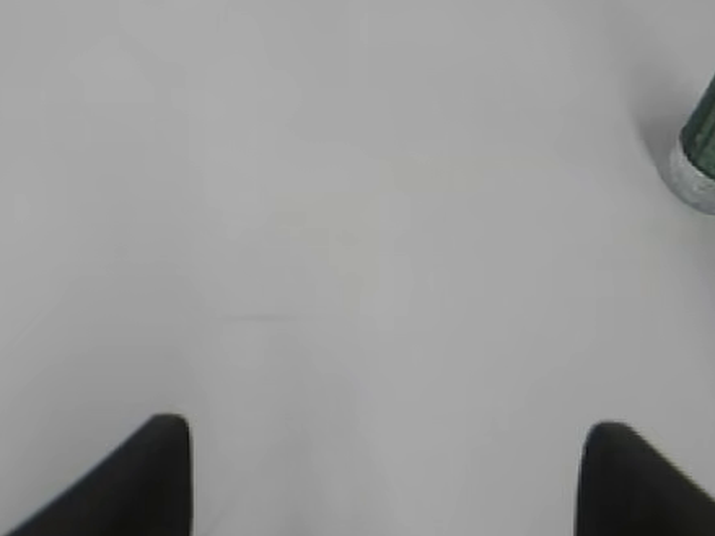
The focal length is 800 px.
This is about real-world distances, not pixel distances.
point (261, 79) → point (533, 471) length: 297 mm
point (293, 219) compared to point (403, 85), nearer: point (293, 219)
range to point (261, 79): 514 mm
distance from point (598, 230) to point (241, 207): 203 mm
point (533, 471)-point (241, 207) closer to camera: point (533, 471)
